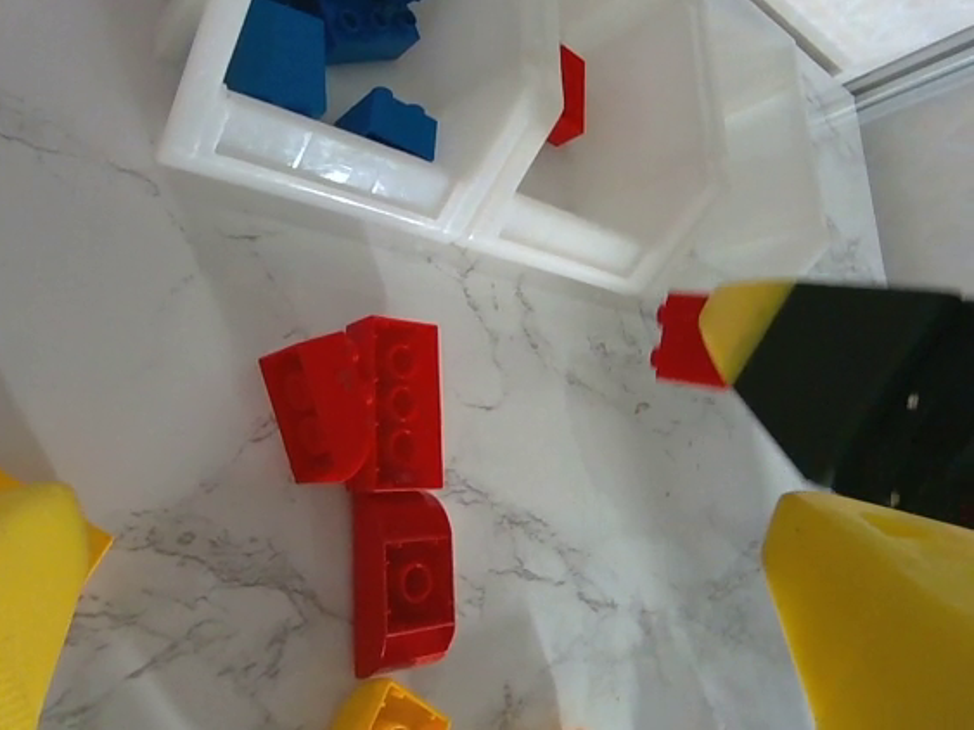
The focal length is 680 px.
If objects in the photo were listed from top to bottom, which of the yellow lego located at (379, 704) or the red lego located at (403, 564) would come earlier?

the red lego

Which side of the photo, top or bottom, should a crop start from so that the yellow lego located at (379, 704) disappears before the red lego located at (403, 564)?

bottom

